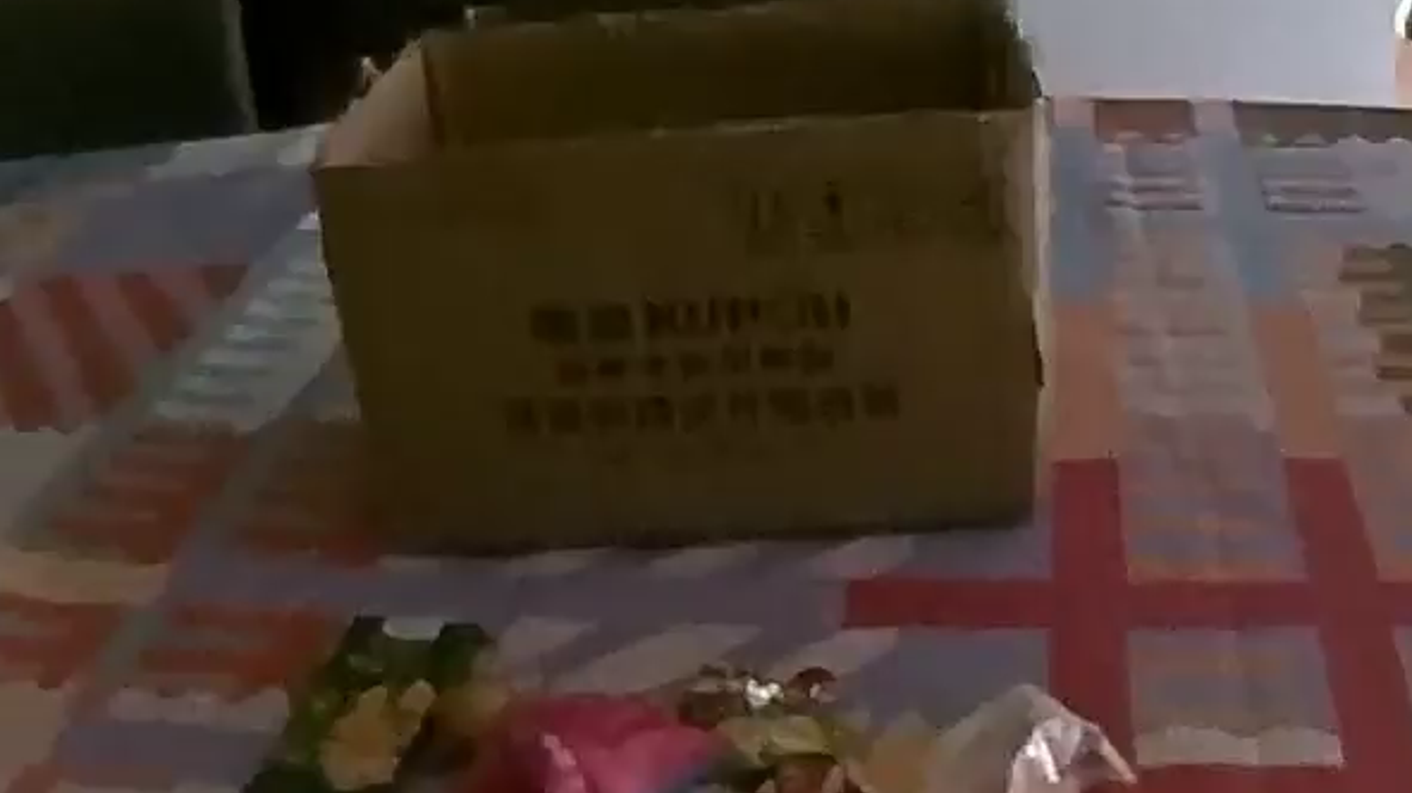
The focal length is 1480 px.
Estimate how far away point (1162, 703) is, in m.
0.44
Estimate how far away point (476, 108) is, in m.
0.56
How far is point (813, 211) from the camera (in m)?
0.44
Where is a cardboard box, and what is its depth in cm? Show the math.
Location: (665, 275)
Opposite edges: (339, 296), (1042, 251)
Size in pixels = √((1042 − 339)² + (296 − 251)²) = 704 px
Real size ≈ 22.8 cm
Depth = focal length × real size / size in pixels = 1480 × 22.8 / 704 = 47.9 cm
